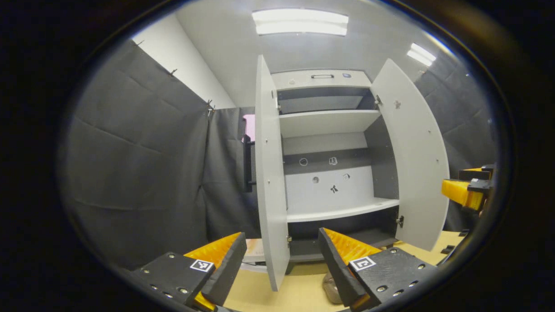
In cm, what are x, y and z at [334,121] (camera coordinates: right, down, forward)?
(28.1, -19.6, 65.9)

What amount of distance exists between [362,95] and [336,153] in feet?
1.384

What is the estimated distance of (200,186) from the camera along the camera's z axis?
3.723 ft

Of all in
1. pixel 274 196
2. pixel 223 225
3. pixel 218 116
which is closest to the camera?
pixel 274 196

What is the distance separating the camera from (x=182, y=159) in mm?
993

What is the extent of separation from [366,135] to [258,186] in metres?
0.752

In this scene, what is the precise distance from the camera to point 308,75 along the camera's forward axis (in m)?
0.654

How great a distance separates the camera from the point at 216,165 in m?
1.210

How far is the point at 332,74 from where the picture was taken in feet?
2.055

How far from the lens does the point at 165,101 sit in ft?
2.738

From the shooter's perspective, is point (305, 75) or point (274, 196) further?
point (305, 75)

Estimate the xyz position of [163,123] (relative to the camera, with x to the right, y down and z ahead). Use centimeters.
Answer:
(-88.1, -29.3, 83.1)

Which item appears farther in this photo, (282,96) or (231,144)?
(231,144)

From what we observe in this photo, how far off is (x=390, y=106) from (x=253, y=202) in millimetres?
1156

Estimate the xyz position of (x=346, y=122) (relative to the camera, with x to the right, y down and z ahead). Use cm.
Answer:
(35.1, -19.7, 65.8)

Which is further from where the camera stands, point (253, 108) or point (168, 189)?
point (253, 108)

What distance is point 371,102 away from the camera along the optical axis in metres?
0.600

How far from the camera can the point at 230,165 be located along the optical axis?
1210mm

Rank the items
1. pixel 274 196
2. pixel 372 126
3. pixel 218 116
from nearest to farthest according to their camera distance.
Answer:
pixel 274 196, pixel 372 126, pixel 218 116

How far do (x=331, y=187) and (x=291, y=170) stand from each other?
24.8cm

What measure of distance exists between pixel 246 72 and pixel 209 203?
9.240 feet

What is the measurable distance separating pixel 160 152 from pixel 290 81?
3.320ft

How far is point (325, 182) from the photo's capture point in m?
0.734
